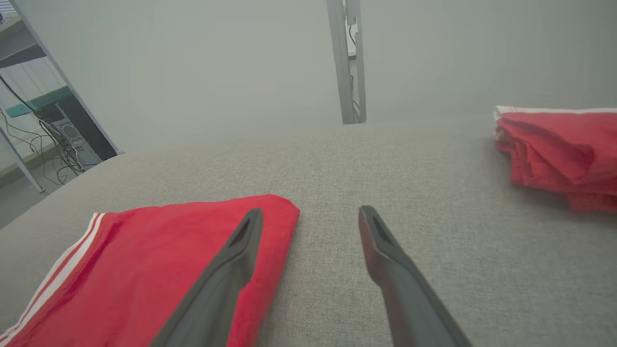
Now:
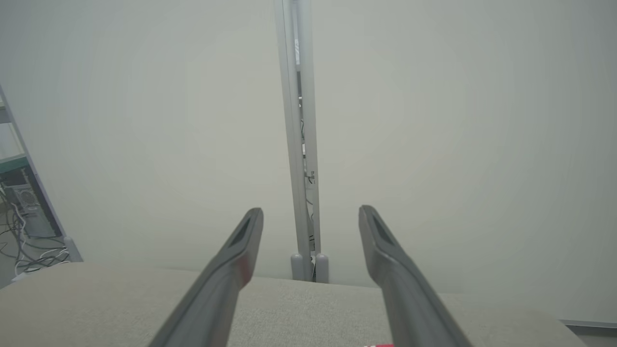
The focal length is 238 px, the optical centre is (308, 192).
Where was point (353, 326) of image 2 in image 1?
[419, 122]
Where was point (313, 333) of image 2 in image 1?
[380, 134]
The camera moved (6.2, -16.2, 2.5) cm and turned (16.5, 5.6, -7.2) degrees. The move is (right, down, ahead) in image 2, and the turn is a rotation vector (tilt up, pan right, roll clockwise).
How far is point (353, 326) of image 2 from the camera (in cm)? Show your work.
Match in image 1: (419, 122)
Lens distortion: small
With the camera's turn undone = (419, 122) rotated by (-16.5, -5.6, 7.2) degrees = (392, 206)
Shift in y = 206 - 326 = -120 px
Pixels from centre = 206 - 192 = 14 px
Depth = (focal length * move down - pixels from centre * move ahead) / shift = (238 * (-16.2) - 14 * 2.5) / (-120) = (-3855.6 - 35) / (-120) = -3890.6 / (-120) = 32.4 cm
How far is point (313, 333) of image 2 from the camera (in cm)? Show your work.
Match in image 1: (380, 134)
Lens distortion: small
With the camera's turn undone = (380, 134) rotated by (-16.5, -5.6, 7.2) degrees = (356, 212)
Shift in y = 212 - 333 = -121 px
Pixels from centre = 212 - 192 = 20 px
Depth = (focal length * move down - pixels from centre * move ahead) / shift = (238 * (-16.2) - 20 * 2.5) / (-121) = (-3855.6 - 50) / (-121) = -3905.6 / (-121) = 32.3 cm
